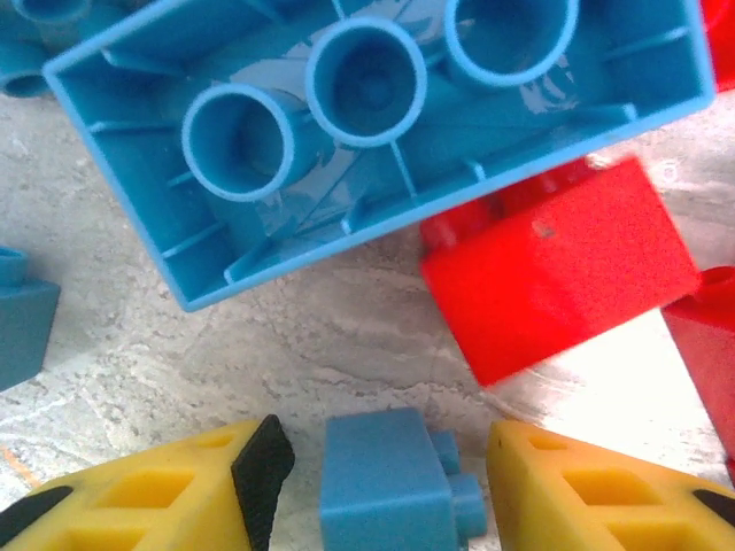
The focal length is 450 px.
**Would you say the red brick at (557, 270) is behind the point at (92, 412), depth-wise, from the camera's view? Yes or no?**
no

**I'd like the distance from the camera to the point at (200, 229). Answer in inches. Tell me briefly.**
Looking through the camera, the point at (200, 229) is about 2.5 in away.

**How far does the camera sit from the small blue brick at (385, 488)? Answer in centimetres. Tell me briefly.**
From the viewpoint of this photo, the small blue brick at (385, 488) is 6.5 cm away.

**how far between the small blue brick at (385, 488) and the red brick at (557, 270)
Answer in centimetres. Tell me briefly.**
Straight-line distance, the small blue brick at (385, 488) to the red brick at (557, 270): 3.9 cm.

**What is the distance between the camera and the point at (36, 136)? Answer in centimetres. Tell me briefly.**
The range from the camera to the point at (36, 136) is 8.5 cm.

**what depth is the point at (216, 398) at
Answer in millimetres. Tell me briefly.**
Measured from the camera, the point at (216, 398) is 92 mm away.

